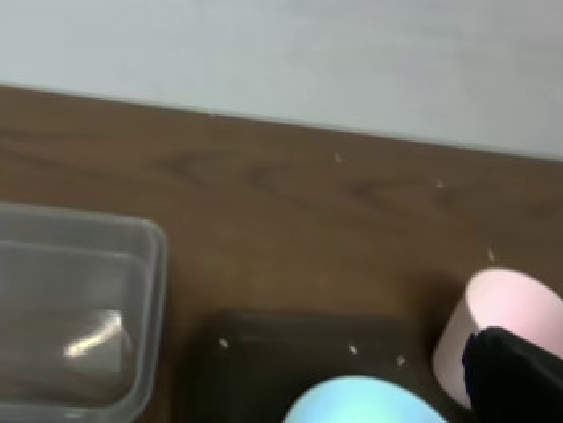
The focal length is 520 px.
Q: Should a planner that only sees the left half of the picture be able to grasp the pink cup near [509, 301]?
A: no
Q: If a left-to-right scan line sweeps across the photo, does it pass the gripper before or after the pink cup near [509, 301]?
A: before
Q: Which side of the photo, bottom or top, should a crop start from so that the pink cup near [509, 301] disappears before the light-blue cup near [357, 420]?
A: top
